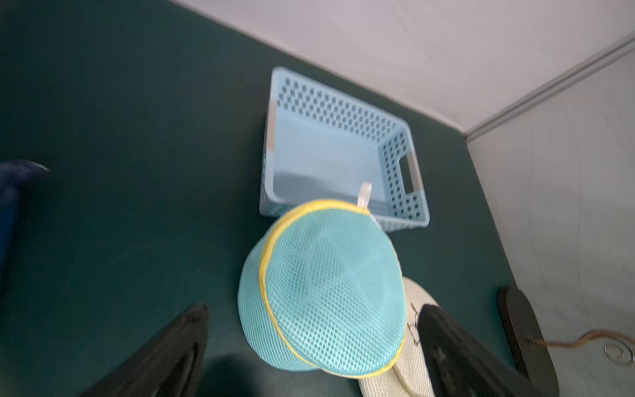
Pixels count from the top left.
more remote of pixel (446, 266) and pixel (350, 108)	Pixel (446, 266)
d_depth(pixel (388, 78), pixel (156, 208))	11.8 inches
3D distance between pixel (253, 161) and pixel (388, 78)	17.0 inches
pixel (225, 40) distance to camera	17.7 inches
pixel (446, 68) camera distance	22.4 inches
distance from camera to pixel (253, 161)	14.7 inches
